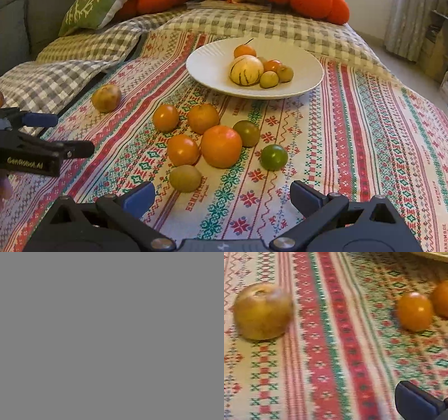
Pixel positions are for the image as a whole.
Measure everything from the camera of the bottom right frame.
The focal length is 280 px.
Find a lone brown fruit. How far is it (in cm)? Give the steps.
Position in the image: (261, 310)
Edge pixels: (233, 315), (293, 307)
Apparent size = √((293 - 233)² + (315 - 307)²) = 61 px
Real size ≈ 4.7 cm
Distance = focal length × real size / apparent size = 280 × 4.7 / 61 = 21.6 cm
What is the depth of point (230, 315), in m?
0.251
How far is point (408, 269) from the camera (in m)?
0.294
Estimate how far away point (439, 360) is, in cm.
20.2
